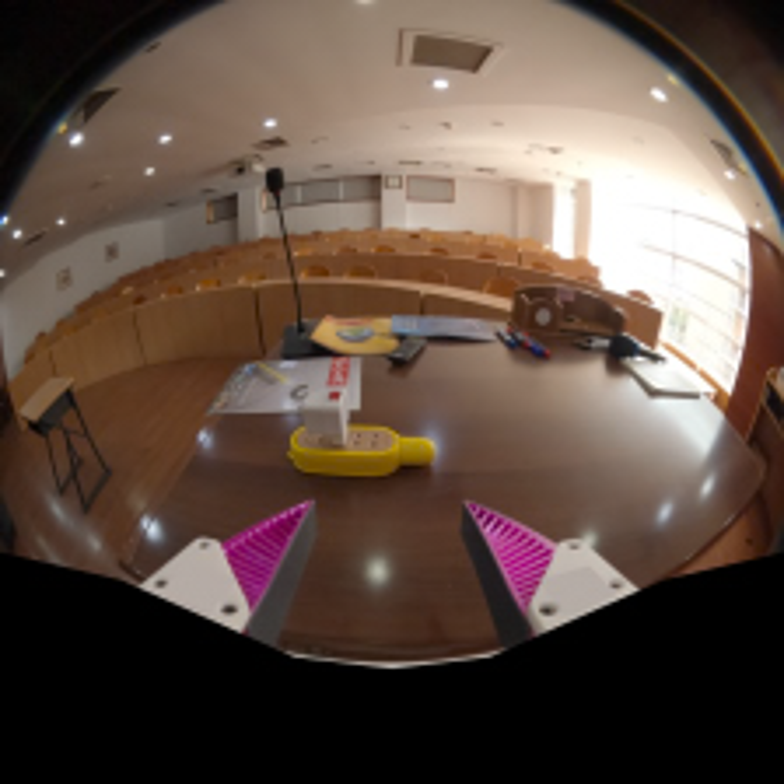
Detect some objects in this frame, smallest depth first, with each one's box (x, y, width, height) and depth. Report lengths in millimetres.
- white power adapter: [301, 388, 49, 60], 335 mm
- yellow power strip: [287, 427, 151, 49], 355 mm
- white paper document: [210, 357, 150, 56], 557 mm
- black gooseneck microphone: [609, 332, 56, 28], 702 mm
- black gooseneck microphone: [266, 168, 60, 192], 711 mm
- wooden auditorium chair: [483, 276, 39, 22], 2660 mm

